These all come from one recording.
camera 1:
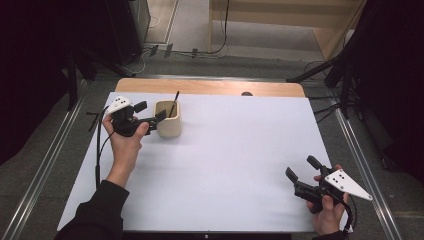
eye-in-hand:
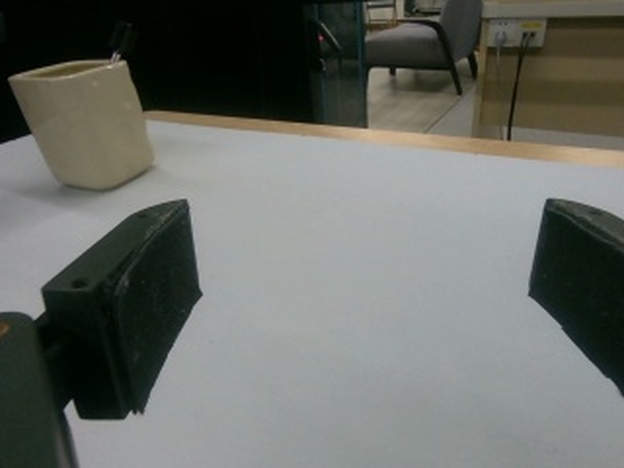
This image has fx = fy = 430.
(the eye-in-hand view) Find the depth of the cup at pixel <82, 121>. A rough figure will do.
39 cm
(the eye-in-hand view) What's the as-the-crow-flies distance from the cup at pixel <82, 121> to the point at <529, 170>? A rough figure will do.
40 cm
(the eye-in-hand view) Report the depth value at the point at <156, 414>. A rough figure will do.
20 cm
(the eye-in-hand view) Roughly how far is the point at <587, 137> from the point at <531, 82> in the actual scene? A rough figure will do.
27 cm
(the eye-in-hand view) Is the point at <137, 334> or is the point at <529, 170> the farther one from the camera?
the point at <529, 170>
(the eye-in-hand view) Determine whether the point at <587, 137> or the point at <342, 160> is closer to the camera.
the point at <342, 160>
